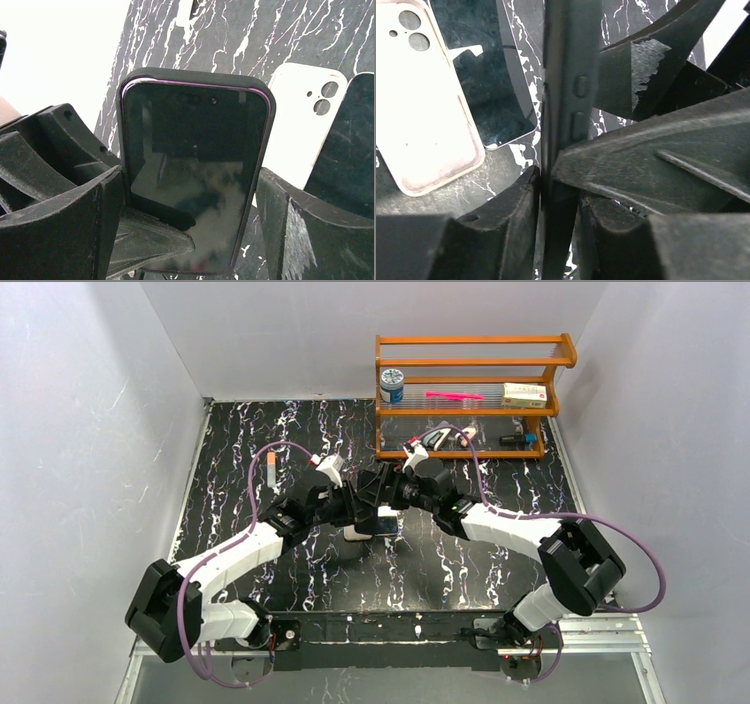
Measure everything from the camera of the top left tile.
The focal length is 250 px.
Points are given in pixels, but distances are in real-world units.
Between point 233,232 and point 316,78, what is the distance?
172mm

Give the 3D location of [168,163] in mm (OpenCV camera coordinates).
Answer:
(-9, 12, 128)

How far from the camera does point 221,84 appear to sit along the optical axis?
0.107m

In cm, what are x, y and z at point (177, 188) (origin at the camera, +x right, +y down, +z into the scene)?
(-0.5, 2.6, 13.6)

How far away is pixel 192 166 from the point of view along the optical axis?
0.128 metres

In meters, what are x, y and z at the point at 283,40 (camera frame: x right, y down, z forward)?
(0.106, -0.109, 0.270)

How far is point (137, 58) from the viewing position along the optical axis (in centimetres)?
52.4

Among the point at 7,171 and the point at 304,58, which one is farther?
the point at 304,58

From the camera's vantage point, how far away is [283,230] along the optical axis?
0.309ft

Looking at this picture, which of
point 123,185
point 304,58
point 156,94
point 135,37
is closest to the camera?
point 156,94

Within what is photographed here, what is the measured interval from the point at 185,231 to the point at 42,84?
56.0 cm

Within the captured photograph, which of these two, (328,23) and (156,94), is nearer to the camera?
(156,94)

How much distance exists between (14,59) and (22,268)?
597 mm

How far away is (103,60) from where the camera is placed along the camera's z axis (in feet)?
2.059

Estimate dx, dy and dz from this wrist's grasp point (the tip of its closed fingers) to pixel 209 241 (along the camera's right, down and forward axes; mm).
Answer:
(12, 44, 7)

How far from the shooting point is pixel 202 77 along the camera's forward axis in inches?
4.29

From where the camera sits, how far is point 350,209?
0.200 m

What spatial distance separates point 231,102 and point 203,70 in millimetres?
269

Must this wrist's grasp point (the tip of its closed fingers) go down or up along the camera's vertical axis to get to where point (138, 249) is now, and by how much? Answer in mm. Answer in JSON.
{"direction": "down", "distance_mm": 47}

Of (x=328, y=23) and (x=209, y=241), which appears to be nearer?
(x=209, y=241)

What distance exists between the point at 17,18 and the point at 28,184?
20.74 inches

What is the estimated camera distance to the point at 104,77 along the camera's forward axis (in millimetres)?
639

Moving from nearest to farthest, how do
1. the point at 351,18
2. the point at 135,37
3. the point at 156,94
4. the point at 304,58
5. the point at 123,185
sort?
the point at 156,94, the point at 123,185, the point at 351,18, the point at 304,58, the point at 135,37

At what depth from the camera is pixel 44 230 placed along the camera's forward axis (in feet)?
0.235

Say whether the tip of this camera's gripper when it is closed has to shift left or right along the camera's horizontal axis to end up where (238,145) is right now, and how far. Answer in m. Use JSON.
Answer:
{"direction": "right", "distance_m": 0.022}

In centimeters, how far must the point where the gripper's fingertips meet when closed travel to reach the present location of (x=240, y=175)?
3.2

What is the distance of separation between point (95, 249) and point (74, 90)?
1.936 feet
